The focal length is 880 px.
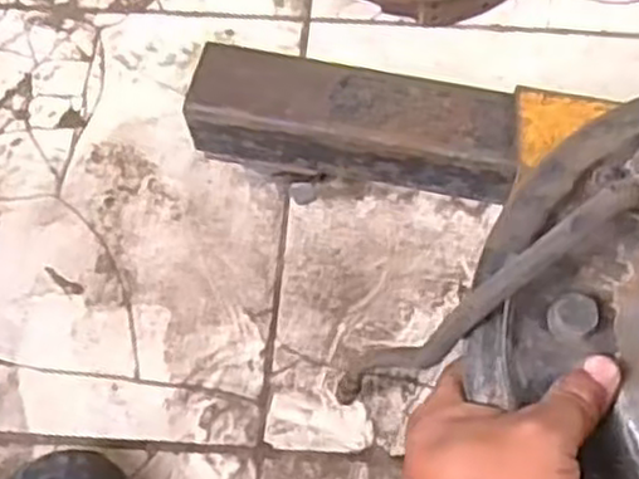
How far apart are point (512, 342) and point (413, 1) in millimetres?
486

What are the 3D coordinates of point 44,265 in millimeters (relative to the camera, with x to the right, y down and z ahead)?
(-228, 21, 752)

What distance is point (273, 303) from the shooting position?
0.729 meters

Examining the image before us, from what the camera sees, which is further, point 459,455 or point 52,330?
point 52,330

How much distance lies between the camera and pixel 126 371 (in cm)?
71.3

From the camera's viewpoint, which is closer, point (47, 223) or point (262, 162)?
point (262, 162)

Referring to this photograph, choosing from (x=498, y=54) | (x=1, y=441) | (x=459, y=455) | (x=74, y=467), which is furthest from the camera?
(x=498, y=54)

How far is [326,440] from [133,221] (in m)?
0.248

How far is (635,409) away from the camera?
1.246 feet

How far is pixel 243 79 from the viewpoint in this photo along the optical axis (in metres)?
0.618

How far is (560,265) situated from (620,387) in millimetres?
60

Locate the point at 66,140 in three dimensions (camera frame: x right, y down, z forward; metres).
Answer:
(-0.224, -0.089, 0.795)

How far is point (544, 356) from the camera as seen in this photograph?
0.388 m

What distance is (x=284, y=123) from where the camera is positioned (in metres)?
0.613

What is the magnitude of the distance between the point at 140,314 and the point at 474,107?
1.059ft

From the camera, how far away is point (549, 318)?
39.1cm

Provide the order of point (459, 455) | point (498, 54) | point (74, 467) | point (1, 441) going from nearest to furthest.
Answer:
point (459, 455) < point (74, 467) < point (1, 441) < point (498, 54)

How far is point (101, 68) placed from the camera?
0.823 meters

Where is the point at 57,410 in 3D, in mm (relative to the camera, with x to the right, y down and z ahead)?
(-203, 133, 709)

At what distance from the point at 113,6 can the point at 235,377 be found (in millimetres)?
384

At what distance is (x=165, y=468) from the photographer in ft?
2.240

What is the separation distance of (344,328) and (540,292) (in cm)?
33.2
